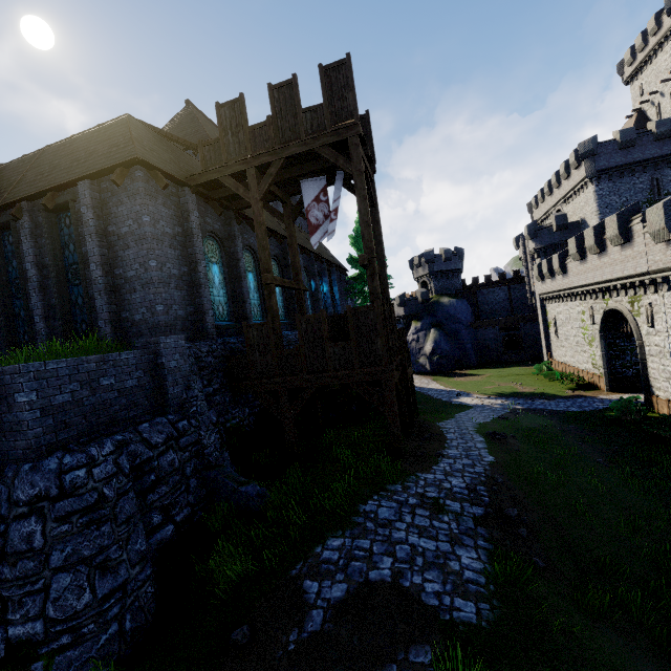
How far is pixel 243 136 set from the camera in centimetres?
1203

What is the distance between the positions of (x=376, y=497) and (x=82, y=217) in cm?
1320

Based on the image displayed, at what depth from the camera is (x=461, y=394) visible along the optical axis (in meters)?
31.4

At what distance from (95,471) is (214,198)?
37.0ft

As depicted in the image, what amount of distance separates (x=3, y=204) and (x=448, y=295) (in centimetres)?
4793

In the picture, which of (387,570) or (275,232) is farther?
(275,232)

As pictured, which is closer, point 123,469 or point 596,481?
point 123,469

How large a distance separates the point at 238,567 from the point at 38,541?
3608 mm

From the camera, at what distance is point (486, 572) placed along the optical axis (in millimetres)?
6176

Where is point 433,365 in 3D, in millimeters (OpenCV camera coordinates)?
(13267, 4044, 45406)

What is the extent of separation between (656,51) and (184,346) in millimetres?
64021

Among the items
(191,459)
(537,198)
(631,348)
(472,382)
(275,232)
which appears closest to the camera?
(191,459)

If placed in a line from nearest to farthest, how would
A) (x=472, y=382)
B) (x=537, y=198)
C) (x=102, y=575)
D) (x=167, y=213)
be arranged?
(x=102, y=575) → (x=167, y=213) → (x=472, y=382) → (x=537, y=198)

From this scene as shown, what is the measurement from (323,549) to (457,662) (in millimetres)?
3065

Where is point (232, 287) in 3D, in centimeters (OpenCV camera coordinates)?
(-472, -218, 1533)

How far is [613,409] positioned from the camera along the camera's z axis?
71.6 feet

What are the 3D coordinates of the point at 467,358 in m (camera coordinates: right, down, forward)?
(17.88, 3.06, 45.59)

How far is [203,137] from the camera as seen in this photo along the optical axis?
2023cm

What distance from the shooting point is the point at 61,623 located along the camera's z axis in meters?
5.63

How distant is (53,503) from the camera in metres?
6.12

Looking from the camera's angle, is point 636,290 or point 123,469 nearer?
point 123,469

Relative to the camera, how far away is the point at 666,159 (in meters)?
33.9

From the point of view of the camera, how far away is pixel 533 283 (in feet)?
150
